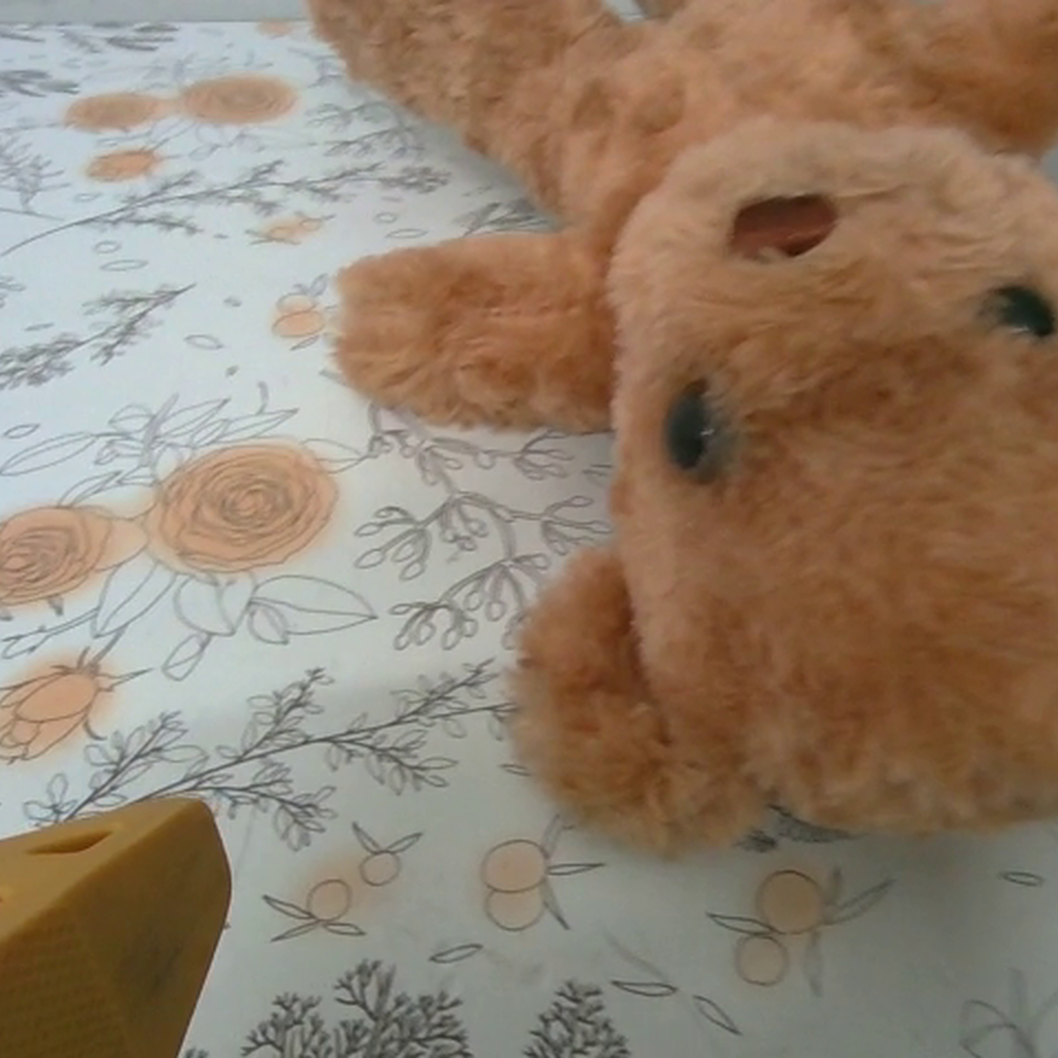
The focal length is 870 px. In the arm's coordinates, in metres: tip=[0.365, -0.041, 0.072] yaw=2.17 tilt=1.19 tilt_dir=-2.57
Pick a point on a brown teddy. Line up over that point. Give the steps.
Brown teddy: at (898, 441)
Going straight down, the gripper lands at: (634, 990)
Error right in the picture ≈ 0.029 m
Error up in the picture ≈ 0.047 m
Picture right, in the arm's axes = (cos(yaw), sin(yaw)) = (cos(2.17), sin(2.17)) = (-0.564, 0.826)
Picture up, in the arm's axes = (-sin(yaw), cos(yaw)) = (-0.826, -0.564)
Move = error right * picture right + error up * picture up = 0.029 * (-0.564, 0.826) + 0.047 * (-0.826, -0.564) = (-0.055, -0.003) m
Target = tip + move = (0.365, -0.041) + (-0.055, -0.003) = (0.310, -0.044) m
Length of the move = sqrt((-0.055)^2 + (-0.003)^2) = 0.055 m
Lined up already (within 0.02 m)? 0.055 >= 0.02, so no
